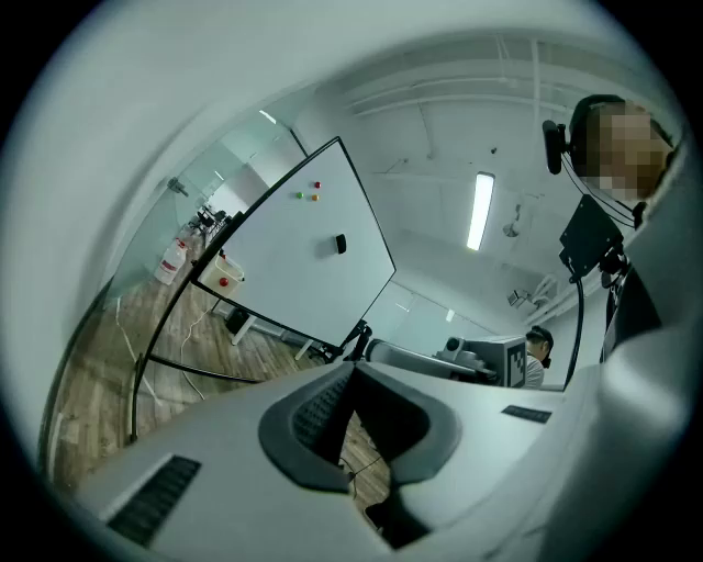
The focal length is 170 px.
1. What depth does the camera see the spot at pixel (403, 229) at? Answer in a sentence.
It's 403cm away.
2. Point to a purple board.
I'd need a view that shows the purple board, and this one doesn't.
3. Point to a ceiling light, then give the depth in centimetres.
(480, 208), 152cm
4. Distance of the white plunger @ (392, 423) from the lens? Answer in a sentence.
I don't see the white plunger anywhere in the frame.
